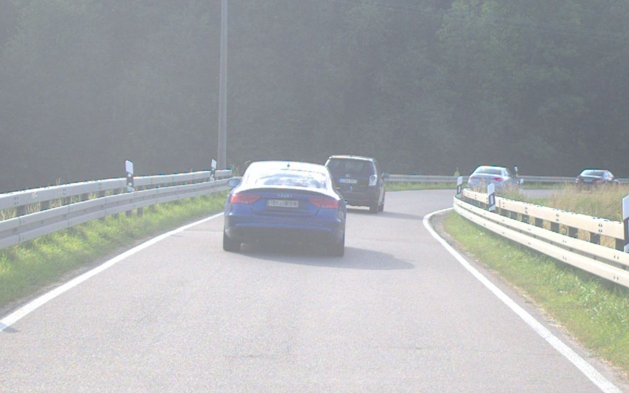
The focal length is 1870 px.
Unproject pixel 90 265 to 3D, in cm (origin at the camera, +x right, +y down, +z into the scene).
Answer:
(-255, 79, 2140)

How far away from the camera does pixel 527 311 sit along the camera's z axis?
58.5ft

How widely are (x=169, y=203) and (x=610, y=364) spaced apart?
24149 millimetres

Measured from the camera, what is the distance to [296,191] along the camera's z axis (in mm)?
26692

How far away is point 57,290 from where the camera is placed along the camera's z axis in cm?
1817

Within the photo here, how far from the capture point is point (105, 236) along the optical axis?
86.5 feet

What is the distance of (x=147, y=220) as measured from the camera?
102ft

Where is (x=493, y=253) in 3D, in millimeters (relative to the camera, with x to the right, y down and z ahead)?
(2701, 853, 28250)

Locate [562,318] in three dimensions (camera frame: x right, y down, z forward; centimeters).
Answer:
(230, 112, 1732)

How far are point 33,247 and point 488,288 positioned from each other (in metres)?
5.25

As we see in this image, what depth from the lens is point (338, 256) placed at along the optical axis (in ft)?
83.4

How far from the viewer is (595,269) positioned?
21742 mm

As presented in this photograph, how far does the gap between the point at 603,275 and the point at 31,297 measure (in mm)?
6610

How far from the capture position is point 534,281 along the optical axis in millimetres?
22284

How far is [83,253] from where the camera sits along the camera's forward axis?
75.1 ft

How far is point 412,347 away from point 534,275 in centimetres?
886
